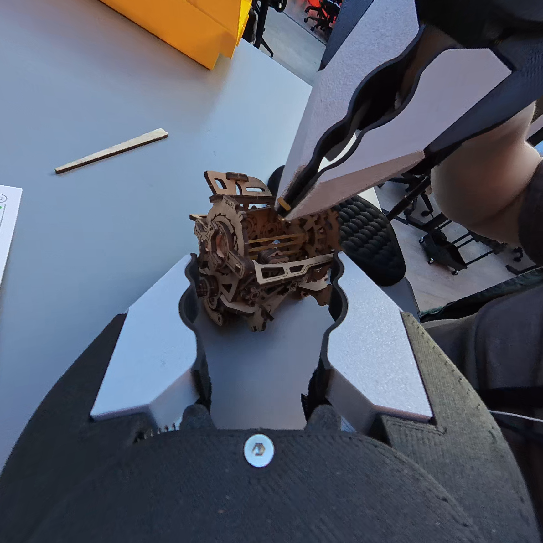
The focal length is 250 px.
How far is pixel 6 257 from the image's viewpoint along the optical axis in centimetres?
12.5

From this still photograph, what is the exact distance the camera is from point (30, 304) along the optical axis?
0.121 m

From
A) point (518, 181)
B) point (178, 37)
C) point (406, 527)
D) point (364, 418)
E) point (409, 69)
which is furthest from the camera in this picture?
point (178, 37)

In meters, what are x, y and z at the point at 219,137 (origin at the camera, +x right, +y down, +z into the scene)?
(-0.058, -0.146, 0.276)

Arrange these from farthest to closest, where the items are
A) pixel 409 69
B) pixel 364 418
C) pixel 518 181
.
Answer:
pixel 518 181, pixel 409 69, pixel 364 418

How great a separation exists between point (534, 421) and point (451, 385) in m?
0.224

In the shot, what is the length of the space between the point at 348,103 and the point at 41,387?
18.4cm

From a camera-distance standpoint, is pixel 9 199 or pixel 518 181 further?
pixel 518 181

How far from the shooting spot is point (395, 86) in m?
0.128

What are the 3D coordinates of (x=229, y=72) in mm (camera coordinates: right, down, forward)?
(-63, -290, 373)

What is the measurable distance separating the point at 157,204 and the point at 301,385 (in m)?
0.168

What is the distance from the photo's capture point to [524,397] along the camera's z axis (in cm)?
20.7

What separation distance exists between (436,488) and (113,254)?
17.5 cm

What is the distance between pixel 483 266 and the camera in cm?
270.3

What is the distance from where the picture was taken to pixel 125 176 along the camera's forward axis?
0.188m

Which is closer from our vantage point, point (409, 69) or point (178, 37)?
point (409, 69)

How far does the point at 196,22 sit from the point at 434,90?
333 millimetres

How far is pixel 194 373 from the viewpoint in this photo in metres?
0.070

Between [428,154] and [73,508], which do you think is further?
[428,154]

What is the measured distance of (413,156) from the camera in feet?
0.356

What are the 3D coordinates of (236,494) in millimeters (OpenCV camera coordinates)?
(-6, 39, 44)

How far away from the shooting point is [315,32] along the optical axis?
482.8 centimetres

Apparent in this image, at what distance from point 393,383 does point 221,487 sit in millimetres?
47
